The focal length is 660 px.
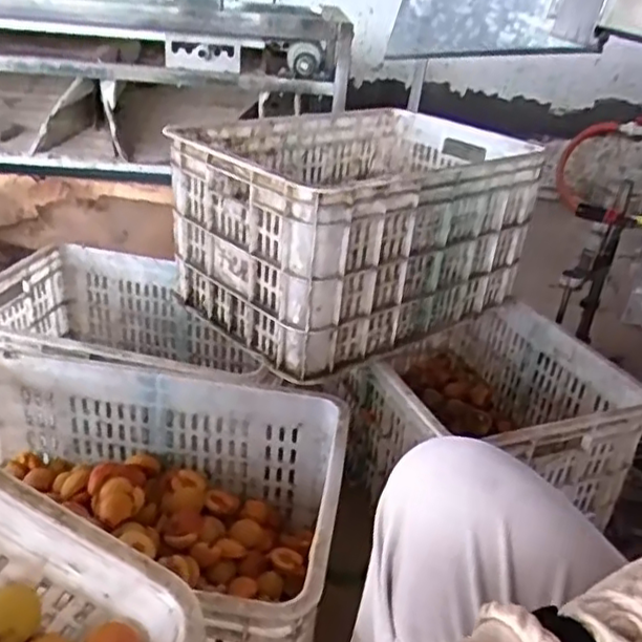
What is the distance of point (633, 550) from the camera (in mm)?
1077

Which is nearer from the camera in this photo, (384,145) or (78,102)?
(384,145)

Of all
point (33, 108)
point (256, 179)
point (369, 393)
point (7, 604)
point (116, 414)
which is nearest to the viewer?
point (7, 604)

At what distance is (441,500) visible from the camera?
0.445 metres

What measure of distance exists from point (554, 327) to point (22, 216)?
1349mm

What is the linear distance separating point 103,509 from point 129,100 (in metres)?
1.378

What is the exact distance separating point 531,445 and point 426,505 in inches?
19.16

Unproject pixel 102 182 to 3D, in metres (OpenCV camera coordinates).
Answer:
(-0.560, -0.356, 1.698)

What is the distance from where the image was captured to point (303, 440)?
0.924 m

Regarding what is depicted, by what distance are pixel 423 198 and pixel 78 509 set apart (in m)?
0.612

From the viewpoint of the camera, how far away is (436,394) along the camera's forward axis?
1.302m

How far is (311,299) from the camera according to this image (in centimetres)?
84.8

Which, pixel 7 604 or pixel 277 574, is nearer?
pixel 7 604

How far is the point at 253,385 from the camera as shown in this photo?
2.979 feet

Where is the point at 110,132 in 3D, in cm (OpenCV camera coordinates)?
(-52.4, -46.9, 165.3)

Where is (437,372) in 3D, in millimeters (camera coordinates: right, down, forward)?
(245, 109, 1392)

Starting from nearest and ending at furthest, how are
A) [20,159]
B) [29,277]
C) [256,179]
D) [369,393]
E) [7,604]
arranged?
1. [7,604]
2. [256,179]
3. [369,393]
4. [29,277]
5. [20,159]

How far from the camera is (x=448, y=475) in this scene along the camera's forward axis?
462 mm

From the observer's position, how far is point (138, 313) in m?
1.327

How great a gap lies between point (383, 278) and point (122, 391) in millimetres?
396

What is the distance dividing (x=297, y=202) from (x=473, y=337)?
720 mm

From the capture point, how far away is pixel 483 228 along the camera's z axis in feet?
3.558

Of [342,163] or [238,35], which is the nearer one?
[342,163]
